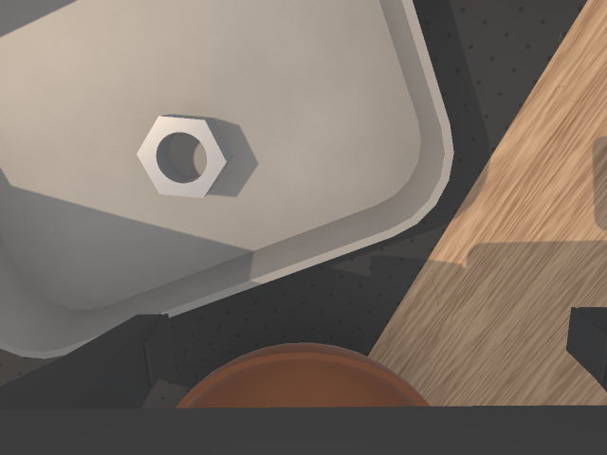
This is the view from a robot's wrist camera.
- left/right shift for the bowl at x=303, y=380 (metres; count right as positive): -0.019
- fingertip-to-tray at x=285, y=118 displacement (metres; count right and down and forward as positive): -0.026, -0.050, 0.099
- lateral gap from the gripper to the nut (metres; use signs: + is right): -0.078
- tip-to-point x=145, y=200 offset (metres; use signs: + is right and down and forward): -0.092, -0.013, 0.101
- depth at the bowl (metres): 0.234
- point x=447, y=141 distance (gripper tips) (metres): 0.082
